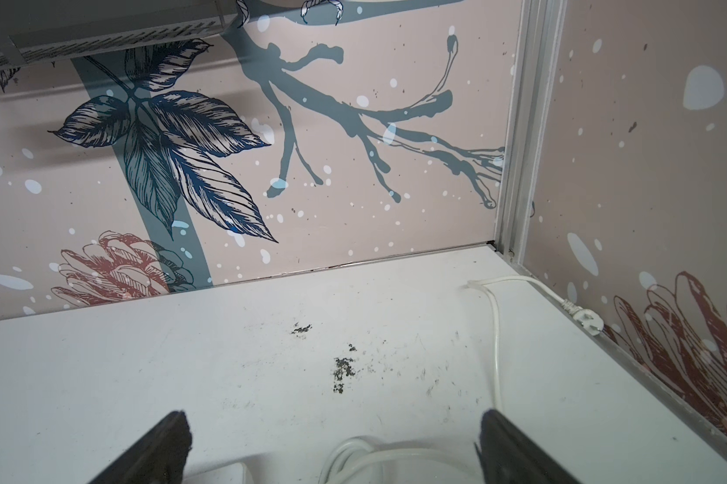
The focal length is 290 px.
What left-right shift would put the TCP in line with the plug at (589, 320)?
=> right: 0.336 metres
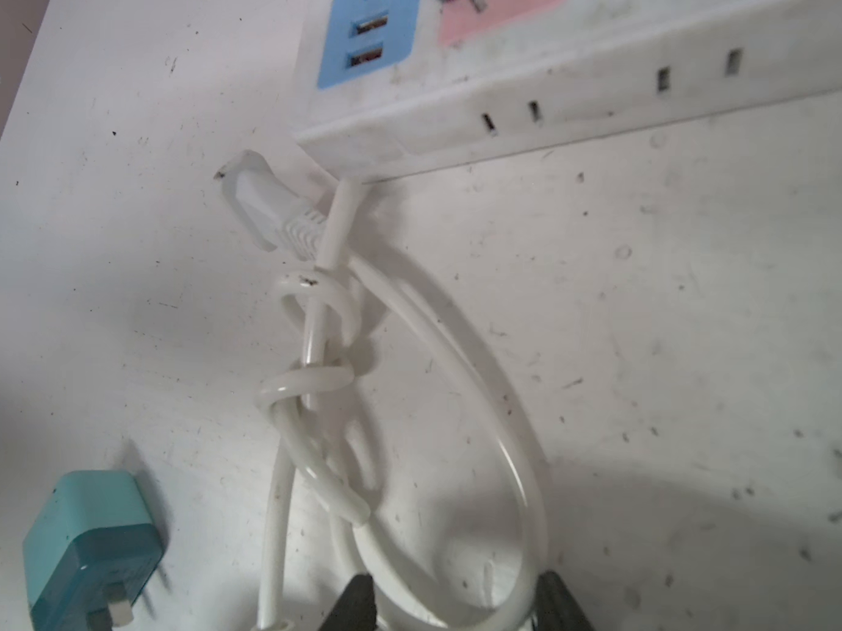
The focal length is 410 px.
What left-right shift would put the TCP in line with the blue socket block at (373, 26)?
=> left: 0.022 metres
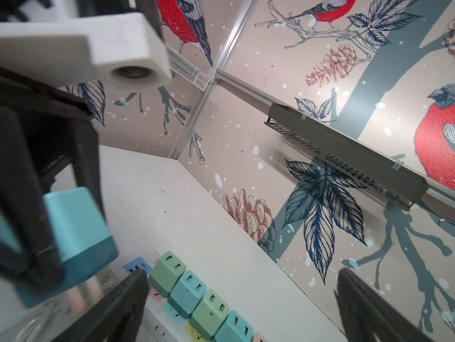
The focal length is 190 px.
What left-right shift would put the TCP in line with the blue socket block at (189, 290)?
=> left: 0.072 metres
